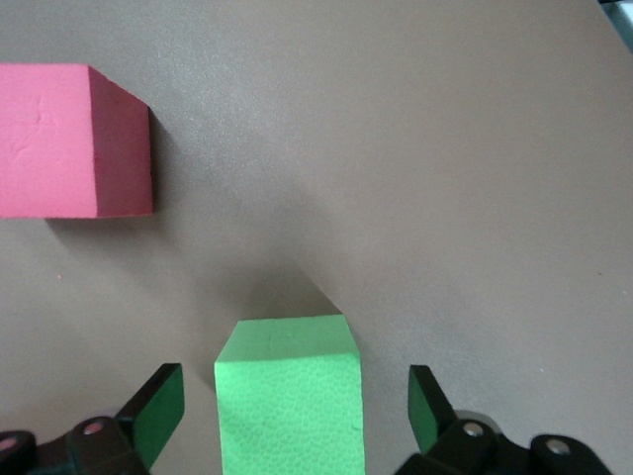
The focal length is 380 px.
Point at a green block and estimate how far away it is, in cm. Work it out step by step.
Location: (287, 371)
Edge pixels: (218, 400), (361, 394)
Span in the image = √((361 - 218)² + (400 - 394)²) = 143 px
Real span ≈ 5.9 cm
Distance from the camera = focal length · real span / span in the image = 380 · 5.9 / 143 = 15.7 cm
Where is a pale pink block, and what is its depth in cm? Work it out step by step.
Location: (73, 131)
Edge pixels: (76, 64), (76, 217)
Span in the image = 217 - 64 = 153 px
Real span ≈ 5.9 cm
Distance from the camera = focal length · real span / span in the image = 380 · 5.9 / 153 = 14.7 cm
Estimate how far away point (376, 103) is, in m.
0.21
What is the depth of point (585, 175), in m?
0.22
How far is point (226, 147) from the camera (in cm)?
20.8
